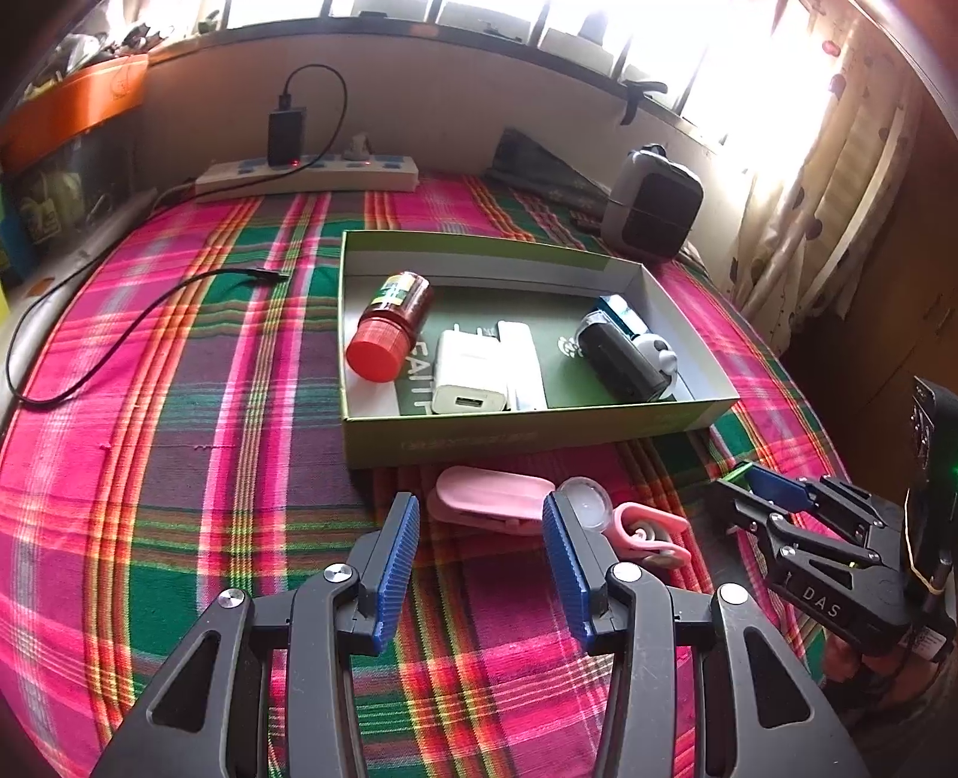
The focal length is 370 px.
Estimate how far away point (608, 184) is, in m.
0.490
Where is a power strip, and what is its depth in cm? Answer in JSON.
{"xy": [306, 173], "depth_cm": 29.7}
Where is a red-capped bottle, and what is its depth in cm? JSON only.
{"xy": [390, 328], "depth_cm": 16.1}
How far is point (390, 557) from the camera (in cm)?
8.5
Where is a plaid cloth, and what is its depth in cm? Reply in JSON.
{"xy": [198, 491], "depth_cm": 11.9}
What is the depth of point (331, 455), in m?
0.148
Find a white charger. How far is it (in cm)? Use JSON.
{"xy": [467, 376], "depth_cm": 16.5}
